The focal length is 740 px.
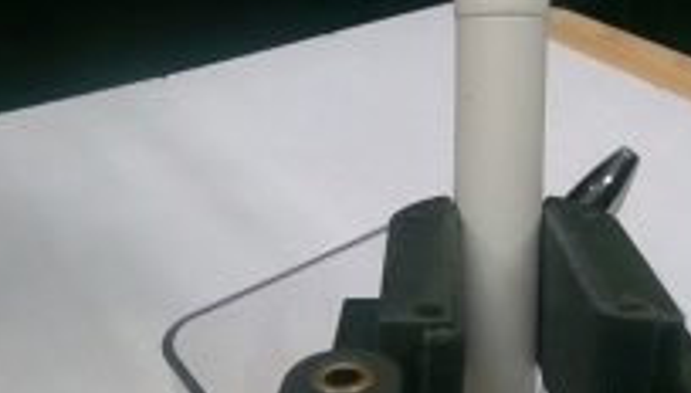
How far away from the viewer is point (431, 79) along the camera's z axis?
48.1cm

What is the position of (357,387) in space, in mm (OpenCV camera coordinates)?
(1, 17, 65)

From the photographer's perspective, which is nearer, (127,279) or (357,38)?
(127,279)

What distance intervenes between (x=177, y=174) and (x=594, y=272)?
1.113 feet

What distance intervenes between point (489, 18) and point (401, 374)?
0.042 m

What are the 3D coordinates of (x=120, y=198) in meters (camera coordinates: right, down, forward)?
(-0.110, 0.001, 0.377)

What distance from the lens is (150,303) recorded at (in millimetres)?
307

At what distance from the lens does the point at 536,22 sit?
0.084m

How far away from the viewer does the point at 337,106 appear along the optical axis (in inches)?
17.92

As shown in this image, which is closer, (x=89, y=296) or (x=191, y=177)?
(x=89, y=296)

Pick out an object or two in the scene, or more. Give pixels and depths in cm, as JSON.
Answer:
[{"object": "white pen", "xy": [499, 147], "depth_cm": 8.5}]

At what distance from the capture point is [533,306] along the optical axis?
0.294 feet

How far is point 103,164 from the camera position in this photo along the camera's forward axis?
40.7 centimetres

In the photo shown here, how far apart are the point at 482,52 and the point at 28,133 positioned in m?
0.405

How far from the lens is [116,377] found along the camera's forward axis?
27.2cm

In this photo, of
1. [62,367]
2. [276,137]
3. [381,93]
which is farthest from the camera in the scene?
[381,93]

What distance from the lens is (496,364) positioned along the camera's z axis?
89mm

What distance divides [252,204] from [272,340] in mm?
216
